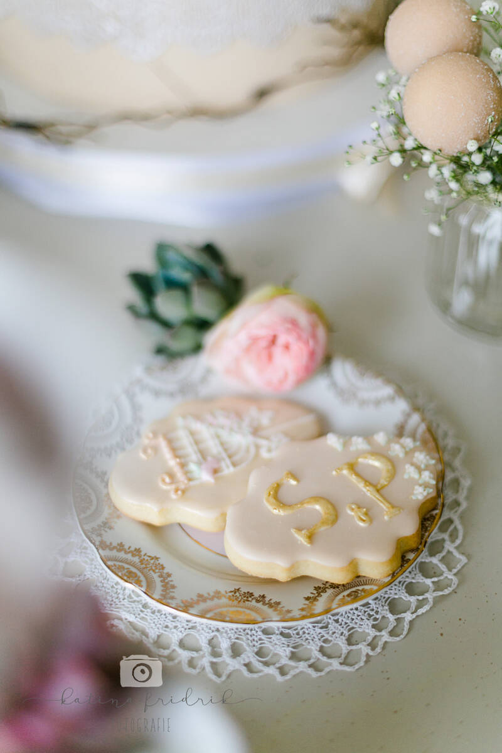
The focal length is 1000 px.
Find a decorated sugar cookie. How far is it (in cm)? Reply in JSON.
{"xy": [333, 507], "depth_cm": 39.8}
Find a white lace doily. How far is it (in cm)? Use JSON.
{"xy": [302, 636], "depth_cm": 38.7}
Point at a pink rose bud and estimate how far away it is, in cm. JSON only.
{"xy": [268, 341], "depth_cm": 44.8}
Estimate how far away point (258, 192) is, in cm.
59.5
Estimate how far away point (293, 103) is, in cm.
57.3
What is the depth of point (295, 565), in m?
0.38
